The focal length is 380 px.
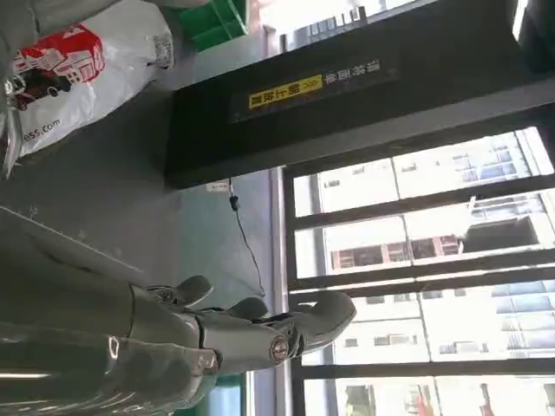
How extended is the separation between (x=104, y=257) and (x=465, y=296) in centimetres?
290.4

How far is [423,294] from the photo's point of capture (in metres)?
2.88

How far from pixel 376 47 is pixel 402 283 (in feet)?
9.23

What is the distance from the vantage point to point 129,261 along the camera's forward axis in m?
0.38

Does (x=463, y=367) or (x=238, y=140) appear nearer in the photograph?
(x=238, y=140)

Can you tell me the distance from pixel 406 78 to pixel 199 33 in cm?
38.1

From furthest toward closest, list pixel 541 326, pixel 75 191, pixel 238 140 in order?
pixel 541 326 > pixel 238 140 > pixel 75 191

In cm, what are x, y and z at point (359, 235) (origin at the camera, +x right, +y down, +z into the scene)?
(70.7, 23.8, 331.8)

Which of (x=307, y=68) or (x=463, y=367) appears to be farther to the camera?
(x=463, y=367)

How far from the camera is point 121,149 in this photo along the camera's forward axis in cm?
39.1

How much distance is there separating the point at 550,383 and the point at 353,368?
119.6cm

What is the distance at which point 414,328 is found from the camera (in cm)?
281.0

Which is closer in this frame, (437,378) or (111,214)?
(111,214)

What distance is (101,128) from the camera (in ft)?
1.19

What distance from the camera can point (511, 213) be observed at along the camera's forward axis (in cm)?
284.6

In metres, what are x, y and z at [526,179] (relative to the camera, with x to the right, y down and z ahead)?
(1.852, -0.210, 2.898)

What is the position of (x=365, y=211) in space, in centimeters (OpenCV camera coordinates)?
(77.3, 3.5, 338.0)

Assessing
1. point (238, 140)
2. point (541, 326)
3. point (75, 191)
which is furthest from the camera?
point (541, 326)

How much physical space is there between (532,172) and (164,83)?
314.6 centimetres

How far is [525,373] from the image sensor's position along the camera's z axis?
2.42m

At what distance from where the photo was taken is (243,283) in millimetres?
708

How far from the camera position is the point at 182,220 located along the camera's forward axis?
1.645 ft

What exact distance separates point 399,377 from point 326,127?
2.75 meters
